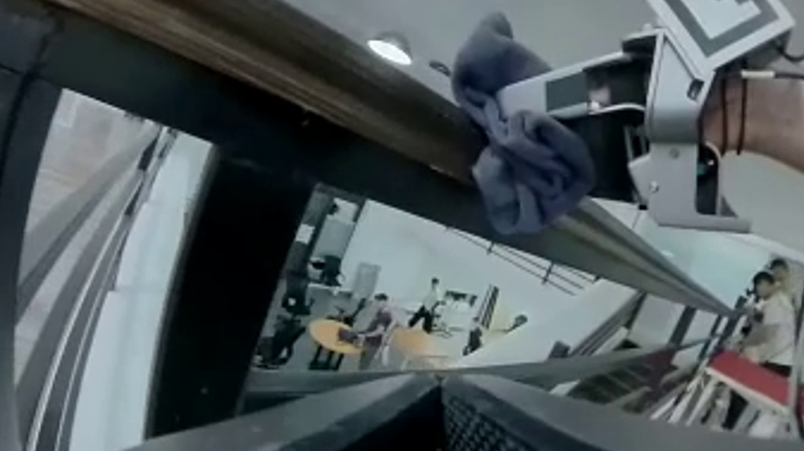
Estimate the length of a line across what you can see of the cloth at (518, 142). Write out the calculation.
Actual size ≈ 14.5 cm
Opposite edges: (468, 41), (556, 218)
Size in the image = √((556 − 468)² + (218 − 41)²) = 198 px
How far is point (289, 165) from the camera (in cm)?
20.0
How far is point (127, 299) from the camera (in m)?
1.208
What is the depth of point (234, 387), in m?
0.217
